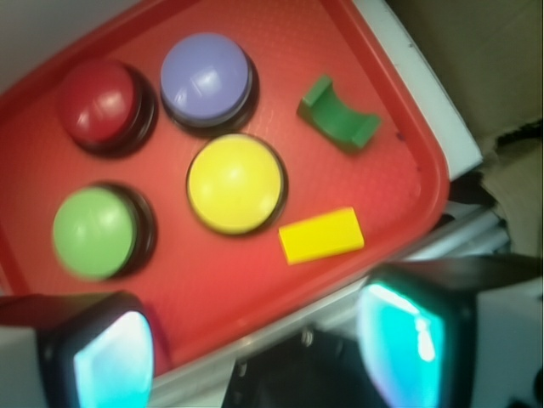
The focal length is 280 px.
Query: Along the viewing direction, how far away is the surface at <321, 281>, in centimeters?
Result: 23.3 cm
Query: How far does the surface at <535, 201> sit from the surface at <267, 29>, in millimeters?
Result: 278 mm
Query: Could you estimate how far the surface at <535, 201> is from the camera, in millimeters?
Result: 210 mm
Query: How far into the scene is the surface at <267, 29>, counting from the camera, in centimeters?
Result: 25.2 cm
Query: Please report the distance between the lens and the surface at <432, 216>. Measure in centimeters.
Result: 22.9 cm
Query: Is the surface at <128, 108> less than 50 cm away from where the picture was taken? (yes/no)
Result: yes
